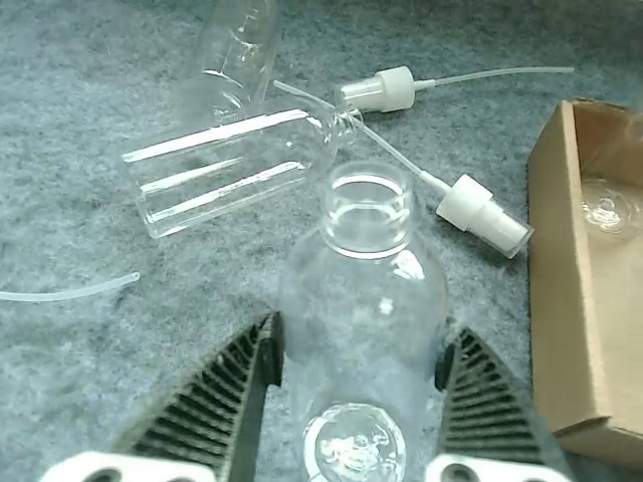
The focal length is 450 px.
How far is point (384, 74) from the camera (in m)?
0.257
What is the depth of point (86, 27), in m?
0.284
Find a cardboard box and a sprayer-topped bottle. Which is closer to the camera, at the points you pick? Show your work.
Cardboard box: pixel (586, 276), depth ≈ 17.0 cm
Sprayer-topped bottle: pixel (226, 72), depth ≈ 27.4 cm
Compare the depths: 17.0 < 27.4
Closer: cardboard box
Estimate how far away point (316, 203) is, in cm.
22.7
